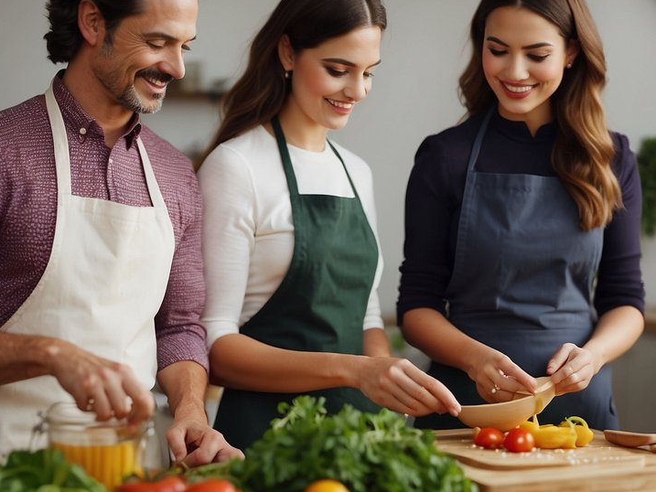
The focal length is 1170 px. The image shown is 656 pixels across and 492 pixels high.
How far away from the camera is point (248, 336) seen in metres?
2.24

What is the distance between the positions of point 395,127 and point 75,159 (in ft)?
9.33

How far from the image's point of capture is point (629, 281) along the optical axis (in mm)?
2428

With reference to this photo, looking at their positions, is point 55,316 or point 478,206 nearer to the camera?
point 55,316

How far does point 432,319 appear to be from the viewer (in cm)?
232

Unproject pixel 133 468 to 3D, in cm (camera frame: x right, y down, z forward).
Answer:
(-24, 28, 149)

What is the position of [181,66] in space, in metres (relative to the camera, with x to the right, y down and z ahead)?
(-0.24, -0.30, 1.95)

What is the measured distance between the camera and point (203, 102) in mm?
4589

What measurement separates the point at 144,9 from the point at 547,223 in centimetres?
94

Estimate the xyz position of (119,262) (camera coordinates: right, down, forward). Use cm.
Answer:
(-34, 3, 193)

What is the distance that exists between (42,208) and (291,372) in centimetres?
53

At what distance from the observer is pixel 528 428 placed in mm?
1853

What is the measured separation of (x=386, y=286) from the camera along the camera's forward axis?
466 centimetres

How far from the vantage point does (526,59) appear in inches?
89.6

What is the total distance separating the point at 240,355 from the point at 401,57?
2754 millimetres

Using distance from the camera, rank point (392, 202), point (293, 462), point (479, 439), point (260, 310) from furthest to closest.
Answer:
point (392, 202) → point (260, 310) → point (479, 439) → point (293, 462)

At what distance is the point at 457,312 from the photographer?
7.94ft

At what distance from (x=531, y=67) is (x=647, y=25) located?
2.46 meters

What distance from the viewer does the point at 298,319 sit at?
2.25 m

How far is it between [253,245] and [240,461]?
757 millimetres

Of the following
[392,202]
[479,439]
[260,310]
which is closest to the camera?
[479,439]

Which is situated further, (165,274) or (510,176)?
(510,176)

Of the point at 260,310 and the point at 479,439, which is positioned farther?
the point at 260,310
